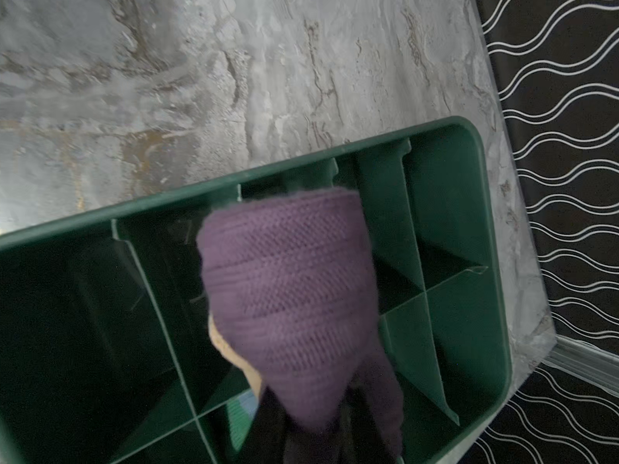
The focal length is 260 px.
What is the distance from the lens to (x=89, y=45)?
170mm

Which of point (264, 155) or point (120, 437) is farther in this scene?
point (264, 155)

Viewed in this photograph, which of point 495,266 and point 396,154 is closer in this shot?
point 396,154

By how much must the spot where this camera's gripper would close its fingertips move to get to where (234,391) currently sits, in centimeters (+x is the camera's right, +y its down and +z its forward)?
(-4.4, 4.2, 6.4)

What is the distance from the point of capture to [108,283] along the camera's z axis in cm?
18.4

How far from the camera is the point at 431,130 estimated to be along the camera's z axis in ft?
0.572

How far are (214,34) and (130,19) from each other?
0.055 m

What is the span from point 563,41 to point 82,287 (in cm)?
49.7

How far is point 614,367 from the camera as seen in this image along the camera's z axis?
0.382 m

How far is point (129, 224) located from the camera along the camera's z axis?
134mm

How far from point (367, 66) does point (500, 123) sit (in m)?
0.200

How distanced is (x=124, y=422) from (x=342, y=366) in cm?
17.1

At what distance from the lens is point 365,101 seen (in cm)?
25.0

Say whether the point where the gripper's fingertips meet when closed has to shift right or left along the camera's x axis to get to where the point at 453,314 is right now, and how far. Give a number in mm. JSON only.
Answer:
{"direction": "right", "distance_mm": 135}

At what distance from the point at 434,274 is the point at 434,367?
0.073 meters

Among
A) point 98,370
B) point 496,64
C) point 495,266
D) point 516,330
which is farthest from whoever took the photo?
point 516,330

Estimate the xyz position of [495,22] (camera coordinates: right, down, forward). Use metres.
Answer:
(0.229, -0.241, 0.313)

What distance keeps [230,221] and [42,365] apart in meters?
0.149

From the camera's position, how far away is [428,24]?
270 millimetres

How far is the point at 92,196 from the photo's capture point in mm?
179

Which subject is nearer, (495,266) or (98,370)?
(98,370)

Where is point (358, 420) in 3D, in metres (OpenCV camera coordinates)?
(0.012, 0.044, 0.066)

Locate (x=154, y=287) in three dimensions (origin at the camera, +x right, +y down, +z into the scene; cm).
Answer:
(-8.7, 2.9, 14.7)

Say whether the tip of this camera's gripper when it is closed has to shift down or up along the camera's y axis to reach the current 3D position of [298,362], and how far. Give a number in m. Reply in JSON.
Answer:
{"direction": "up", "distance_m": 0.017}

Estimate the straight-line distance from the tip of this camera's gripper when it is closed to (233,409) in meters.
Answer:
0.103

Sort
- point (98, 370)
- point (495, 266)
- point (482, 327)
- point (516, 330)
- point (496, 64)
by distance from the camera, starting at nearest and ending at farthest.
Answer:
1. point (98, 370)
2. point (495, 266)
3. point (482, 327)
4. point (496, 64)
5. point (516, 330)

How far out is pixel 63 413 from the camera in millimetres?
139
